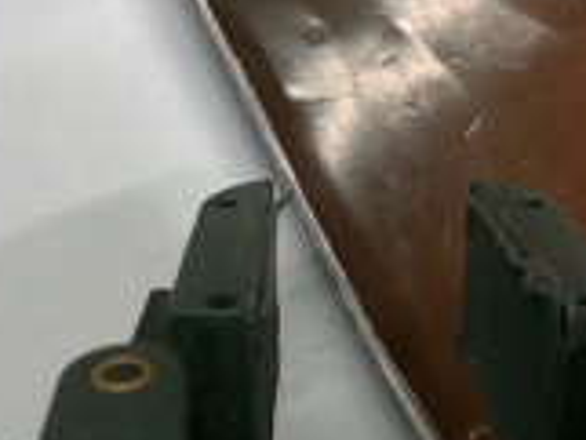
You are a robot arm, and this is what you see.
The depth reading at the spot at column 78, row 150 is 13 cm.
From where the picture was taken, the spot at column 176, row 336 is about 7 cm away.
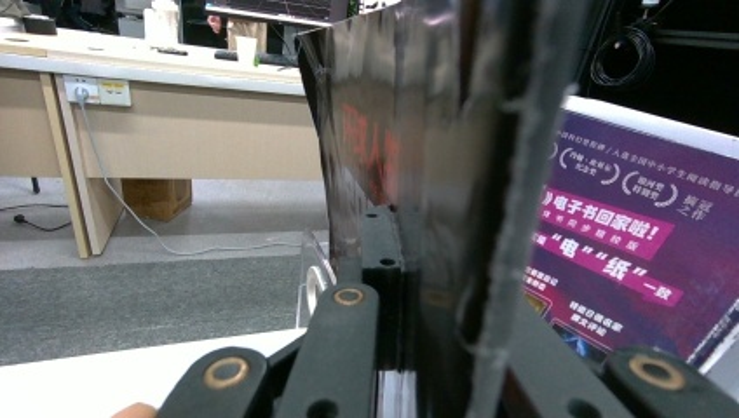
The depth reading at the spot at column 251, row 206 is 200 cm.
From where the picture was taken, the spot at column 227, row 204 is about 197 cm away.
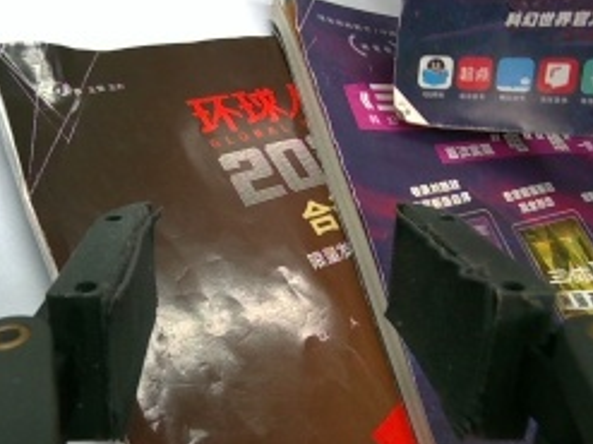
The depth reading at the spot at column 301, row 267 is 17 cm.
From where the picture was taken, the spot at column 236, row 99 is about 21 cm away.
